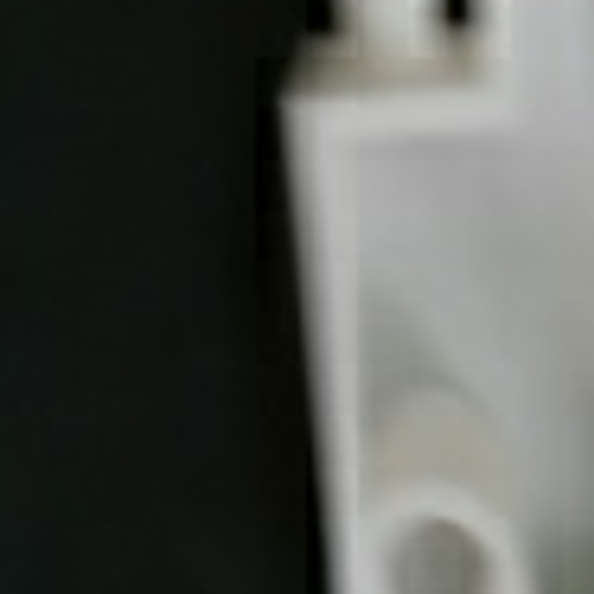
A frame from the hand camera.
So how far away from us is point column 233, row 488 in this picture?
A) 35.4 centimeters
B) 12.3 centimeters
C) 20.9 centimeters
C)

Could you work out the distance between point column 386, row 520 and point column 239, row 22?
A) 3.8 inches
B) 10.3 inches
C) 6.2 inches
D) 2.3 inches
D)

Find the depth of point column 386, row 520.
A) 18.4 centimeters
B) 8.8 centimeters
A)

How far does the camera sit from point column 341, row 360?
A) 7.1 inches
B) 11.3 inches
A)

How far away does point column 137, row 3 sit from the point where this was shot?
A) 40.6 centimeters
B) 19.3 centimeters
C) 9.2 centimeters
B)

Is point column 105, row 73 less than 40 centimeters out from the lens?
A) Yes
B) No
A)

